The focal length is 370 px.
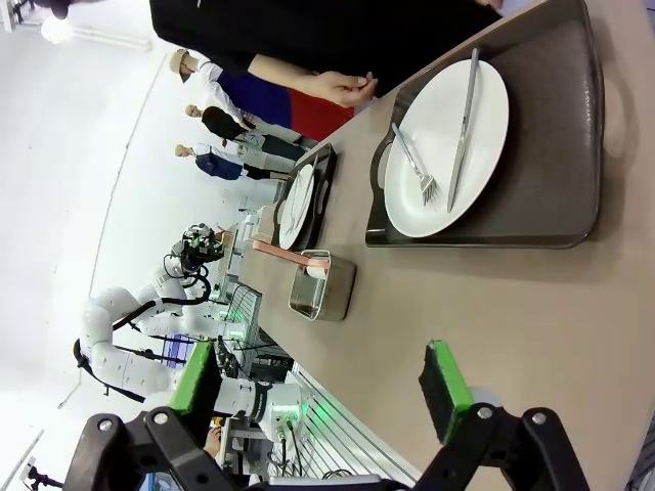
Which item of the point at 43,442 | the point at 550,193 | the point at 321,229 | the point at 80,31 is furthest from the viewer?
the point at 80,31

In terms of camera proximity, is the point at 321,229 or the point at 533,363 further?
the point at 321,229

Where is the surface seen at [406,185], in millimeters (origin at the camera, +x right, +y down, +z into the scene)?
(114, -96, 534)

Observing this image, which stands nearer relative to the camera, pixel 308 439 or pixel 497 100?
pixel 497 100

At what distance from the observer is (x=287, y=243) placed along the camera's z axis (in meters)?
1.05

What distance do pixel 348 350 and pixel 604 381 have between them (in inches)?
16.88

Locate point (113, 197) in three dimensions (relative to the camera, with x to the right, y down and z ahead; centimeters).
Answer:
(-260.6, -63.6, 391.5)

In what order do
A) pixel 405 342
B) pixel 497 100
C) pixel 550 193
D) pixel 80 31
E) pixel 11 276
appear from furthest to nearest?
pixel 80 31
pixel 11 276
pixel 405 342
pixel 497 100
pixel 550 193

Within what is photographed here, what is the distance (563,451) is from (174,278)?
133.4 centimetres

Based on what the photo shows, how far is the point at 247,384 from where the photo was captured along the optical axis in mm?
1030

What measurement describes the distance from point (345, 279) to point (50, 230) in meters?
4.38

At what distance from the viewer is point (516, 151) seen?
0.36 m

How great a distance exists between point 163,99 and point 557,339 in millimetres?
5057

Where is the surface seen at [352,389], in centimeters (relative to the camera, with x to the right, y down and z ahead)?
(3.6, 21.7, 55.2)

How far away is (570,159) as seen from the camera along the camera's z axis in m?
0.29

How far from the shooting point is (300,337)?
0.82 meters

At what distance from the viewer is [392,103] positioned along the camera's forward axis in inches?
26.75

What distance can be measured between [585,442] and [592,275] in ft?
0.44

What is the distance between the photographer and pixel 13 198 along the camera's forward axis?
3.22 meters

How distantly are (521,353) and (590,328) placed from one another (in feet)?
0.24

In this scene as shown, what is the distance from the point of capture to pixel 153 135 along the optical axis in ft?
13.68

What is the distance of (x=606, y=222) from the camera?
246 millimetres

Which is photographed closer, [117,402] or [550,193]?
[550,193]
